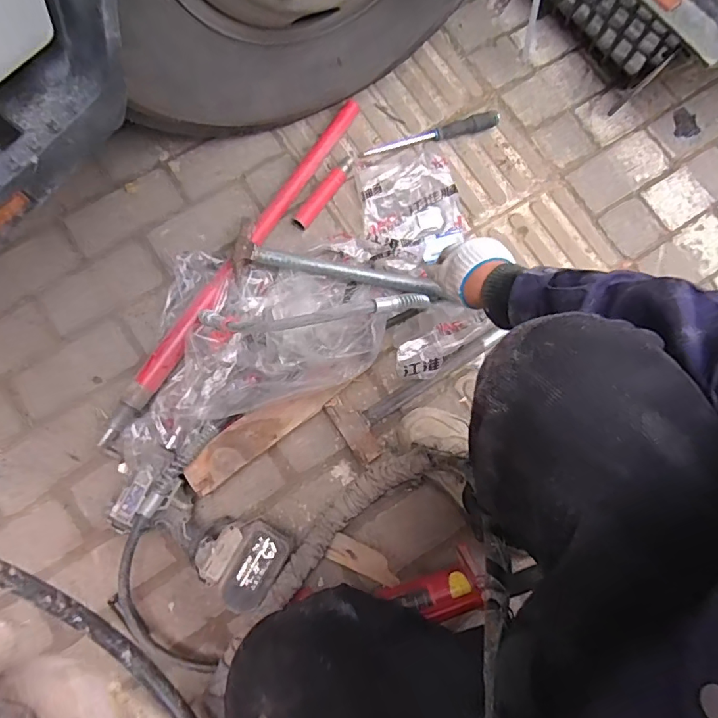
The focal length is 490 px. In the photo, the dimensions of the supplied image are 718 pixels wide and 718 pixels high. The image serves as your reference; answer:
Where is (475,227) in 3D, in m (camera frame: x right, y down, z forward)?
(0.207, -0.232, 0.859)

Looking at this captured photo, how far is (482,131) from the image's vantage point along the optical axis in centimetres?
88.8

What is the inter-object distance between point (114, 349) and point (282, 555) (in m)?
0.427

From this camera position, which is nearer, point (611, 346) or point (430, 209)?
point (611, 346)

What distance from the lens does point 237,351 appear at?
30.07 inches

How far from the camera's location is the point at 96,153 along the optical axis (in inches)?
33.54

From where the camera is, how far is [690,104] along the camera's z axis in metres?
0.910

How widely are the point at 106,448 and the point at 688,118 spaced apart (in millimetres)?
1177

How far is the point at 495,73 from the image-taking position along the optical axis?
0.932m

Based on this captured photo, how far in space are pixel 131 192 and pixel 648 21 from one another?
0.900 meters

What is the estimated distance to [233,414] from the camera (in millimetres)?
734

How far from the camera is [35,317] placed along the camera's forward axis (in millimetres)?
796

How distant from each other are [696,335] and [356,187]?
0.633 metres

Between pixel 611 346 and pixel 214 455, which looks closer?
pixel 611 346

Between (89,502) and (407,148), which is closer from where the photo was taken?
(89,502)

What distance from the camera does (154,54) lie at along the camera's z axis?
580 mm

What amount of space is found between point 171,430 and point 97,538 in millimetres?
200

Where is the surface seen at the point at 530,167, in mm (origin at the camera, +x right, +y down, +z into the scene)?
(315, -350, 890)

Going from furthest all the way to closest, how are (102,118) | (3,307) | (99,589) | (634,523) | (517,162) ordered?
(517,162)
(3,307)
(99,589)
(102,118)
(634,523)

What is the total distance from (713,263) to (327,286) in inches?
26.45

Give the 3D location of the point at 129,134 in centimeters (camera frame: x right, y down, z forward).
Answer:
(-40.6, -39.7, 85.8)

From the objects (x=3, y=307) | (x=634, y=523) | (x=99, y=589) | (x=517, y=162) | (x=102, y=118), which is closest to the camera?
(x=634, y=523)

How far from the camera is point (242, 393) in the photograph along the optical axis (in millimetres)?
736
